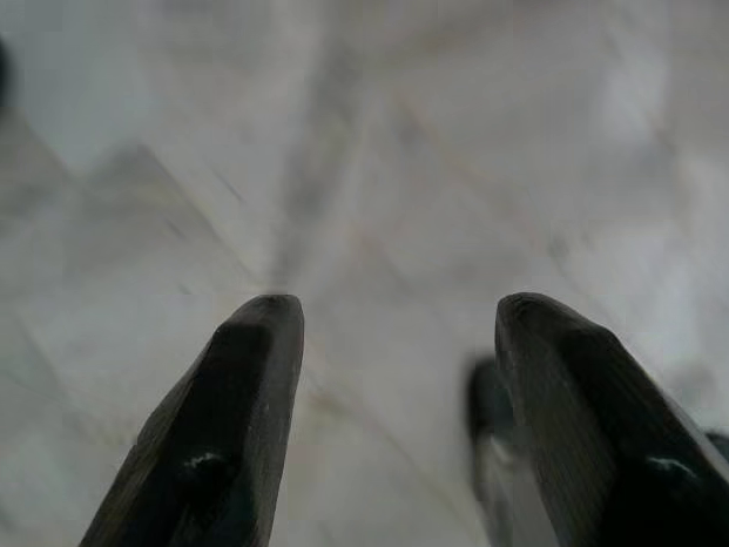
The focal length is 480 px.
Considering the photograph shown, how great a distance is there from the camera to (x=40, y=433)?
748mm

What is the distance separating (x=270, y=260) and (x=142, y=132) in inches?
13.87

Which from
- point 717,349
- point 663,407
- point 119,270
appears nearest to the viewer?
point 663,407

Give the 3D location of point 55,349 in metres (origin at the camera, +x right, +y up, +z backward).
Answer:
(-0.506, -0.124, -0.769)

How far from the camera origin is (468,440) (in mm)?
613

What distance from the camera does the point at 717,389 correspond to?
23.20 inches

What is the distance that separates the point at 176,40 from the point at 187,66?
0.180ft

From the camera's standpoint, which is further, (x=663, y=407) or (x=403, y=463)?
(x=403, y=463)

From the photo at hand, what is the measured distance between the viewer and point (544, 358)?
2.97 inches

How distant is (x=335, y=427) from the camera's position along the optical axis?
633mm

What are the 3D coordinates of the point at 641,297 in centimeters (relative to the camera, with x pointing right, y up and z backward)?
(36.5, -3.1, -62.1)

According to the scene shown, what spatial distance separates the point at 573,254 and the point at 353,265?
0.977ft

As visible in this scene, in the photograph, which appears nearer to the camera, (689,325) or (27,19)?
(689,325)

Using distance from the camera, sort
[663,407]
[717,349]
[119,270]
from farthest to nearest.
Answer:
1. [119,270]
2. [717,349]
3. [663,407]

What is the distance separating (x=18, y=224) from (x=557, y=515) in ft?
3.203

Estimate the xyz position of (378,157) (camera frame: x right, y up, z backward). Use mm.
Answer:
(20, 175, -711)

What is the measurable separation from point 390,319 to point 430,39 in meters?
0.492

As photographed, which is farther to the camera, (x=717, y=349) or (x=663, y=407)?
(x=717, y=349)

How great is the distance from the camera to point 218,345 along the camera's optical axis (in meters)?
0.072

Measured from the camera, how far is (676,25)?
0.774 m

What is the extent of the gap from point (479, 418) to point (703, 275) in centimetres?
35.1

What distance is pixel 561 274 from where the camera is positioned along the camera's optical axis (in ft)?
2.073

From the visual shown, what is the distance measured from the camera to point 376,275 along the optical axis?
65.1cm
